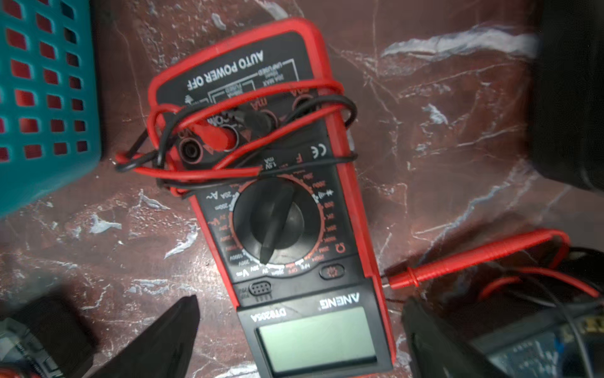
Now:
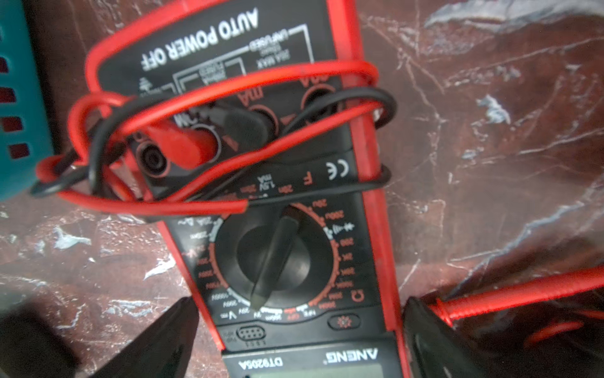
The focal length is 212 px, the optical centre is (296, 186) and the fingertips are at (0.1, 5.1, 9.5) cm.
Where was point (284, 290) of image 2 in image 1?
[284, 247]
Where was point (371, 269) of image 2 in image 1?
[348, 225]
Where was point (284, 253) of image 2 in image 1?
[284, 216]
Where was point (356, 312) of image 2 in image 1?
[340, 263]
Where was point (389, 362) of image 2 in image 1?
[369, 303]
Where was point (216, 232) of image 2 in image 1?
[234, 203]
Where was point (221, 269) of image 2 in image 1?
[237, 233]
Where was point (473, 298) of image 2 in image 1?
[434, 263]
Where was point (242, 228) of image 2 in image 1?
[253, 198]
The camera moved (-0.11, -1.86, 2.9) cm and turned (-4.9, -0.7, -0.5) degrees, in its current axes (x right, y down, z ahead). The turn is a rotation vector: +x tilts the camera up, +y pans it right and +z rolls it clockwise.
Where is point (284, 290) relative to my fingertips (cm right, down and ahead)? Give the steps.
In image 1: (284, 247)
Lens distortion: small
With the camera's turn undone = (284, 247) rotated by (4.9, 0.7, 0.5) degrees = (286, 228)
Parallax in y = 228 − 290 = -62 px
Pixels from centre = 228 − 186 = 42 px
Depth = (focal length × move down − pixels from centre × move ahead) ÷ parallax = (212 × (-1.86) − 42 × 2.9) ÷ (-62) = (-394.32 − 121.8) ÷ (-62) = -516.12 ÷ (-62) = 8.3 cm
Right of the camera ≈ -0.5 cm
Down from the camera ≈ 3.8 cm
From the fingertips = (right, down, depth) − fingertips = (-0.5, 3.8, 8.3) − (0.1, 5.1, 9.5) = (-0.6, -1.3, -1.2) cm
Would the fingertips close on that exact spot? maybe
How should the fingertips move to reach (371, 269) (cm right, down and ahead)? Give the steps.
In image 1: (348, 225)
Lens distortion: small
With the camera's turn undone = (348, 225) rotated by (4.9, 0.7, 0.5) degrees = (350, 207)
Parallax in y = 207 − 269 = -62 px
Pixels from centre = 207 − 186 = 21 px
Depth = (focal length × move down − pixels from centre × move ahead) ÷ parallax = (212 × (-1.86) − 21 × 2.9) ÷ (-62) = (-394.32 − 60.9) ÷ (-62) = -455.22 ÷ (-62) = 7.3 cm
Right of the camera ≈ 2.6 cm
Down from the camera ≈ 2.7 cm
From the fingertips = (right, down, depth) − fingertips = (2.6, 2.7, 7.3) − (0.1, 5.1, 9.5) = (2.5, -2.4, -2.2) cm
Would the fingertips close on that exact spot? no
